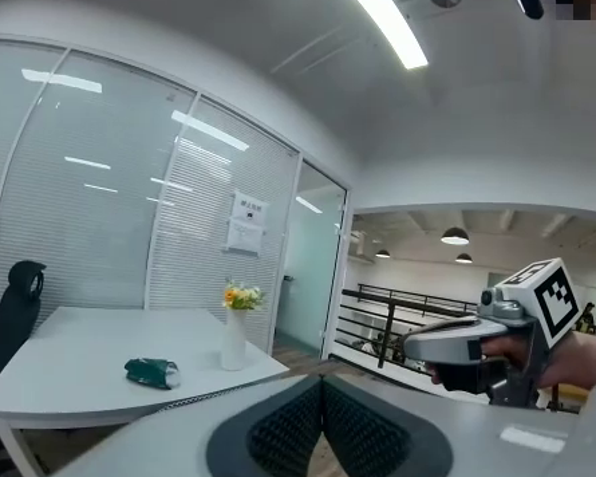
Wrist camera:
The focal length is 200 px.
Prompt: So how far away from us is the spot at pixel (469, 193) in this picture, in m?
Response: about 1.809 m

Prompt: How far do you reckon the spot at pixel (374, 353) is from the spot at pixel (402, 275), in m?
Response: about 2.200 m

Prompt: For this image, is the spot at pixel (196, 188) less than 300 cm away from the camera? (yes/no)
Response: yes

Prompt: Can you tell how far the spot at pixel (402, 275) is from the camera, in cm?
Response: about 402.7 cm

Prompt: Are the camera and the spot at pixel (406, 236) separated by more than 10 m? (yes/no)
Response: no

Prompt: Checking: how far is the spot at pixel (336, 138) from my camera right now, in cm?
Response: about 267.7 cm

